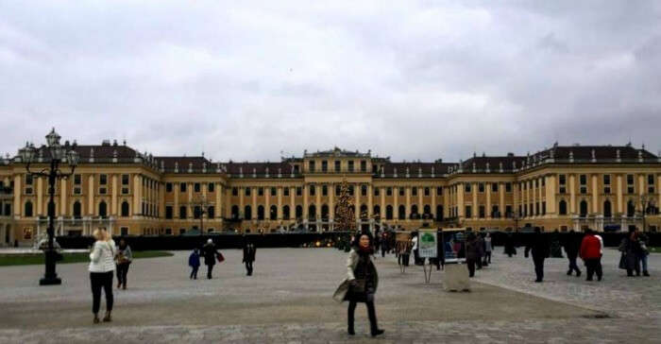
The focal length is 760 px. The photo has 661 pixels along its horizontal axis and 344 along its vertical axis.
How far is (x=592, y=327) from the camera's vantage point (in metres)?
12.9

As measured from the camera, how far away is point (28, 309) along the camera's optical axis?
16453 millimetres

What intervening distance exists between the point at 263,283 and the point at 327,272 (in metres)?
6.21

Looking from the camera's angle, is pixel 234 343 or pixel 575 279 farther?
pixel 575 279

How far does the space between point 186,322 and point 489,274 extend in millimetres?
16112

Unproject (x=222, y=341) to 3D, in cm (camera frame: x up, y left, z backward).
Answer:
(-260, 166, -1166)

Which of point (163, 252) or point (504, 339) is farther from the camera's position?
point (163, 252)

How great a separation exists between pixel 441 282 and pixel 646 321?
10.9 metres

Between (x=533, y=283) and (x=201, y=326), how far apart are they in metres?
12.9

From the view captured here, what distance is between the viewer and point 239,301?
706 inches

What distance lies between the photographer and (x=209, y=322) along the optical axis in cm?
1382

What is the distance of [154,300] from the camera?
18391mm

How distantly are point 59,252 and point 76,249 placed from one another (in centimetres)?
1504

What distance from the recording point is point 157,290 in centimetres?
2134

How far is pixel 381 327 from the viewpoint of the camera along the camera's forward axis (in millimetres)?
13172

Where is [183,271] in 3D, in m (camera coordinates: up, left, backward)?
(-4.05, 5.97, -30.92)

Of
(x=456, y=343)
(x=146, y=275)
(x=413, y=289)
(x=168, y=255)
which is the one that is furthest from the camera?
(x=168, y=255)

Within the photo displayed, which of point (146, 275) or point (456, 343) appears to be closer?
point (456, 343)

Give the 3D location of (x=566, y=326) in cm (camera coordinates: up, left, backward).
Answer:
(-263, -402, -1298)

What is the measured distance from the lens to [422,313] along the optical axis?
15.2 meters

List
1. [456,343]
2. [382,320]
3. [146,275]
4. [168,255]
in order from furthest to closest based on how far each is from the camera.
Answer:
[168,255] > [146,275] > [382,320] > [456,343]

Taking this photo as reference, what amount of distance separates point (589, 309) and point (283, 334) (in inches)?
267

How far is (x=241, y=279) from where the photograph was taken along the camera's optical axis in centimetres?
2606
